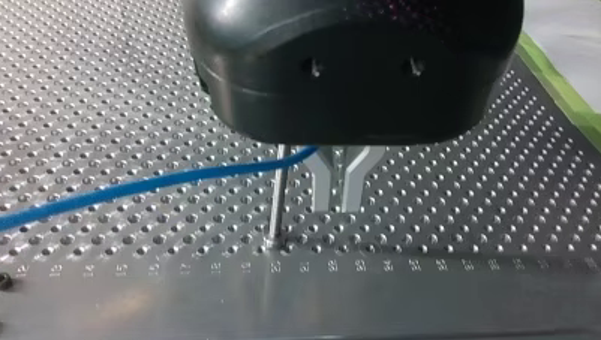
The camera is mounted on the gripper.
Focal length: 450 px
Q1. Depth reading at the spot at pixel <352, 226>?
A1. 34.5 cm, roughly.

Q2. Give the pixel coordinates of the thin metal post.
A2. <278, 196>

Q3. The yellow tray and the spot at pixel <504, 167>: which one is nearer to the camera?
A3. I can't answer that: there isn't a yellow tray in the photo.

